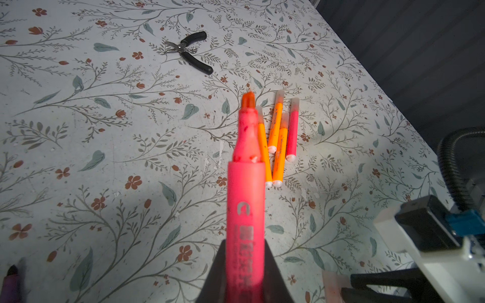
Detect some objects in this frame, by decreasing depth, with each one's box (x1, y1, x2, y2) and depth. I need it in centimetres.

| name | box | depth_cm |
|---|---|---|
| black pliers | [165, 31, 213, 75] | 30.5 |
| orange marker | [268, 90, 284, 154] | 27.4 |
| orange marker | [273, 113, 289, 187] | 26.6 |

